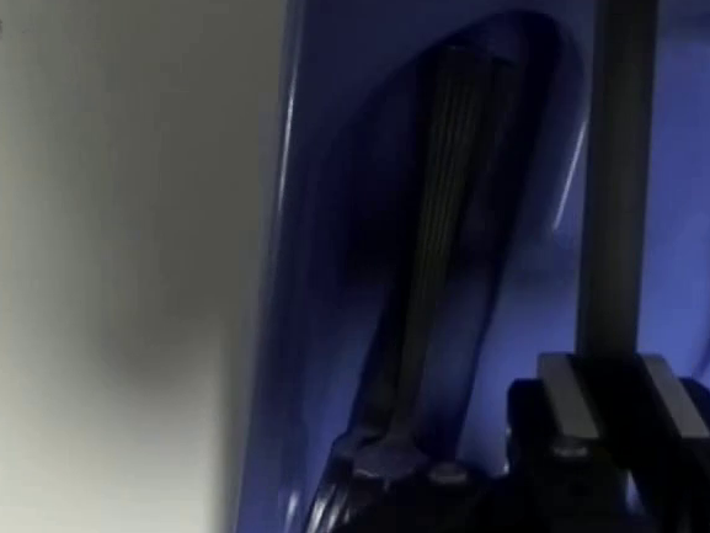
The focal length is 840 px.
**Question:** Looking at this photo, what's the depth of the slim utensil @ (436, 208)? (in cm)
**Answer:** 24.3cm

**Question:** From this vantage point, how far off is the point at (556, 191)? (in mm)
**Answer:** 228mm

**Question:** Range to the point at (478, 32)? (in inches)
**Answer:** 8.5in

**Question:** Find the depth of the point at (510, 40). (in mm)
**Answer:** 220mm

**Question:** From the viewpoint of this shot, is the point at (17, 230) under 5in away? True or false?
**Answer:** False

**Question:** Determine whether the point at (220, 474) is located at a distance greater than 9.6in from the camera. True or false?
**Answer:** True

